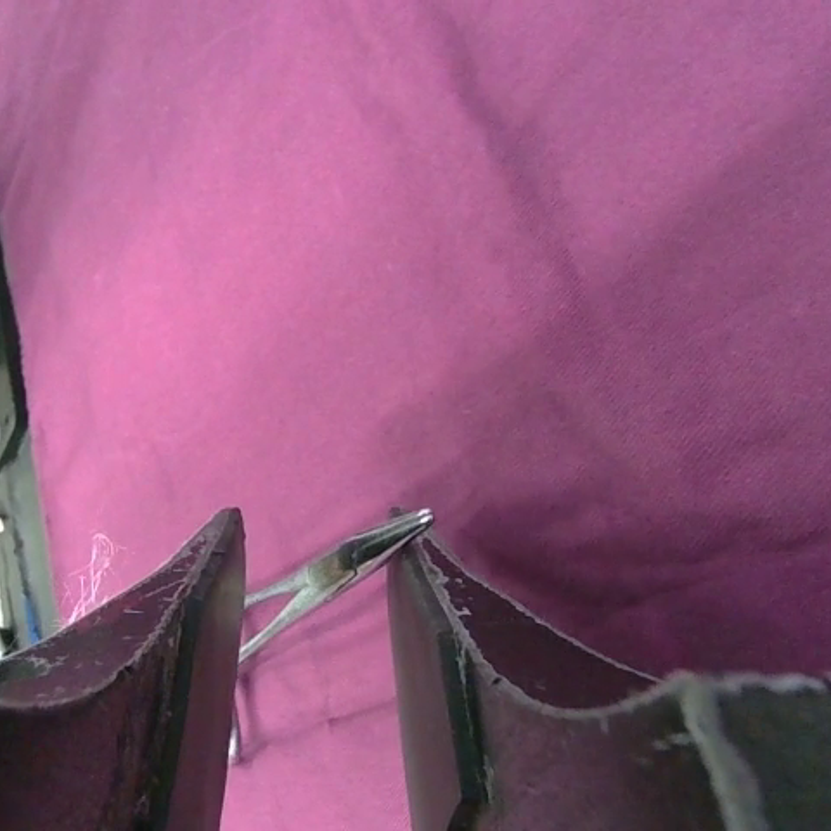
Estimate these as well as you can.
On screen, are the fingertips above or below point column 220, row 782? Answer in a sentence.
The fingertips appear above point column 220, row 782 in the 2D image.

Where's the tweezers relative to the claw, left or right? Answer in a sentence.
That's right.

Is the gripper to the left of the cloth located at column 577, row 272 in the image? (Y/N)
Y

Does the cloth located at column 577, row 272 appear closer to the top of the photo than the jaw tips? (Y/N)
Y.

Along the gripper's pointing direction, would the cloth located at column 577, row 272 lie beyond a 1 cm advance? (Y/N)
Y

